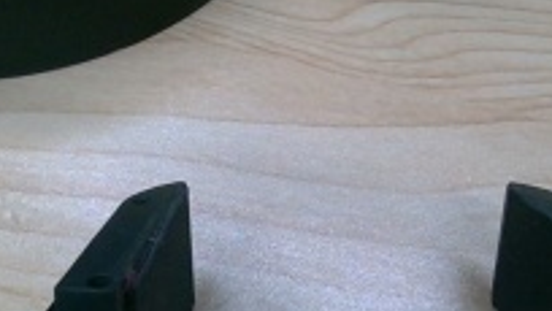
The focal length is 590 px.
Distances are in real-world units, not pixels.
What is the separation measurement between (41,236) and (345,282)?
0.06m

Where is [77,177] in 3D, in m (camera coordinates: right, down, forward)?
(-0.040, 0.005, 0.122)

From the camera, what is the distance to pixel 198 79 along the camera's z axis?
13.5 cm

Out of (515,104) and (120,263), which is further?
(515,104)

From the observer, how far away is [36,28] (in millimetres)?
127

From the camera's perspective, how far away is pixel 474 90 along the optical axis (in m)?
0.13

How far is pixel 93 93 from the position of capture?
0.13m

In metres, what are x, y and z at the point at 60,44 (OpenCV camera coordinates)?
(-0.047, -0.024, 0.132)

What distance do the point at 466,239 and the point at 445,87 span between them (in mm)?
38

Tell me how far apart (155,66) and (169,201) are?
0.193ft

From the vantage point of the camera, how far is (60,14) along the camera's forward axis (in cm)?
12.6

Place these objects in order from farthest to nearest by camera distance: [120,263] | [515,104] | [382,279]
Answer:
[515,104], [382,279], [120,263]

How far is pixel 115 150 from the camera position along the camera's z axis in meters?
0.12

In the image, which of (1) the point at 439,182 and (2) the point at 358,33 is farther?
(2) the point at 358,33

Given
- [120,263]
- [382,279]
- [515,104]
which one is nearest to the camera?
[120,263]

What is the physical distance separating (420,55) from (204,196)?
6.0cm

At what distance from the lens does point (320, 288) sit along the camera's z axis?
0.349 feet

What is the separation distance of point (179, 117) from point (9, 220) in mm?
40

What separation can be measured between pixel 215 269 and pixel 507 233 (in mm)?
52

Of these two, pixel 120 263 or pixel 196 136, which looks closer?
pixel 120 263

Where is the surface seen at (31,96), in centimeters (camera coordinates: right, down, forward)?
(-5.4, -1.3, 13.4)

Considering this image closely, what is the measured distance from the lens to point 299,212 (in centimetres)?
11.5

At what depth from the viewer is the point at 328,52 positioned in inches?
5.46
